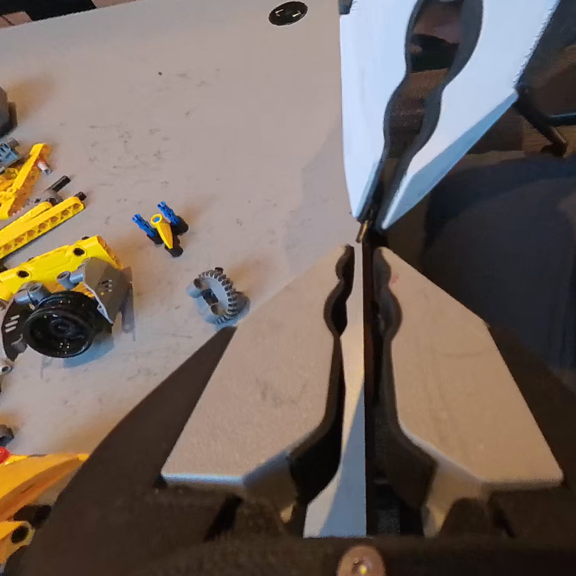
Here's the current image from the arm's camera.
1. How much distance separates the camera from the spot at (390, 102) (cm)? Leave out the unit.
12.9
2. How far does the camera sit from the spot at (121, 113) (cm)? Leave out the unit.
36.2
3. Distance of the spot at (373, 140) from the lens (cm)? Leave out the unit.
13.1
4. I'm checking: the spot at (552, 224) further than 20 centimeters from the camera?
yes
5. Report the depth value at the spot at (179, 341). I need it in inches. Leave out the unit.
9.4
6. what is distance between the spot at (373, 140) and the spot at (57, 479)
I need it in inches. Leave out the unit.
6.8
